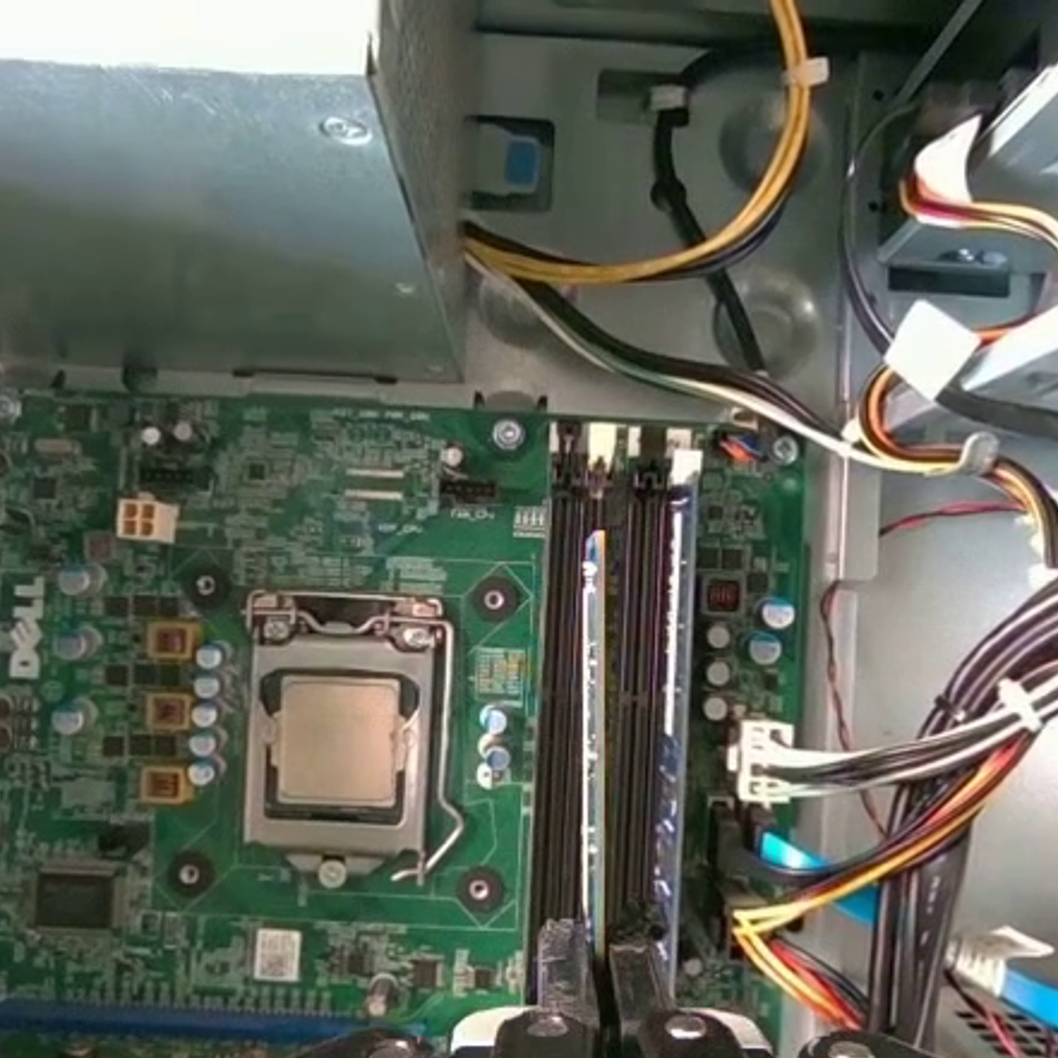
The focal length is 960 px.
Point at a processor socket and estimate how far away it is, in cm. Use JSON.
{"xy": [353, 670], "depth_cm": 24.2}
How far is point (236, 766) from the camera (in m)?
0.24
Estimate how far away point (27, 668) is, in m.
0.25
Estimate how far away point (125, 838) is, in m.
0.24
